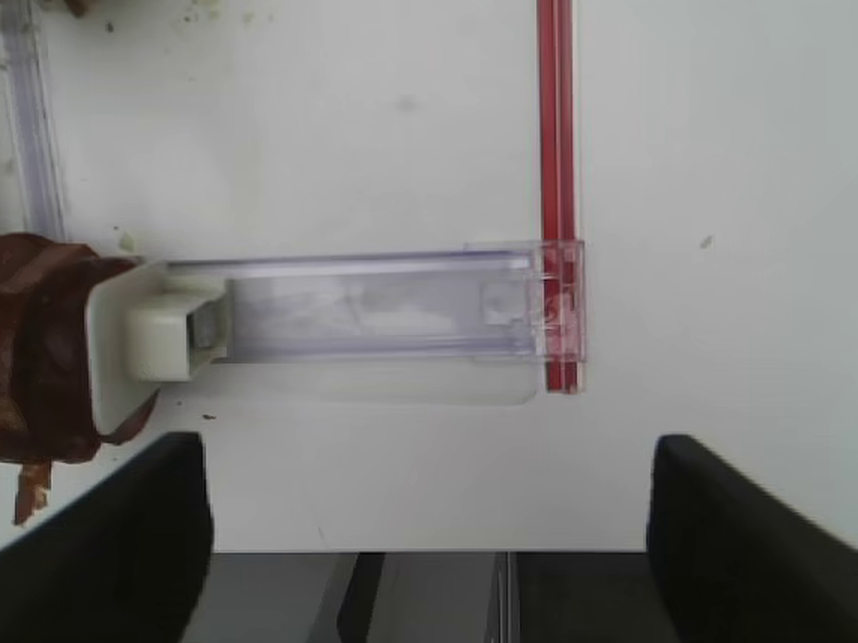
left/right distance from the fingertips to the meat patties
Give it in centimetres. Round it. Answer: Probably 10 centimetres to the left.
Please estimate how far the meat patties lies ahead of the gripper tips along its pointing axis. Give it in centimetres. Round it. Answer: Something like 6 centimetres.
